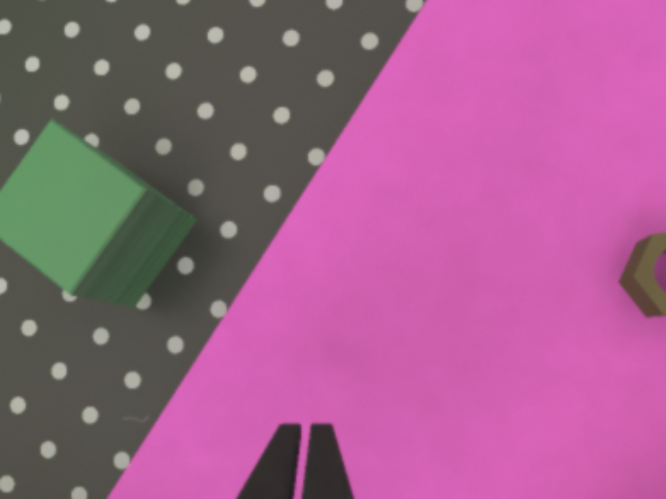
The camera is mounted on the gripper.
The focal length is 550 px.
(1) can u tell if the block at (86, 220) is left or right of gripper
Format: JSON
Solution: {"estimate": "left"}
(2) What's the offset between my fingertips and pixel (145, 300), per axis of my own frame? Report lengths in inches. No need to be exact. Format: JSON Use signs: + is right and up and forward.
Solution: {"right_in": -2, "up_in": 1, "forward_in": 2}
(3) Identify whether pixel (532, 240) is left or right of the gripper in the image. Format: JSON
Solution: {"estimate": "right"}
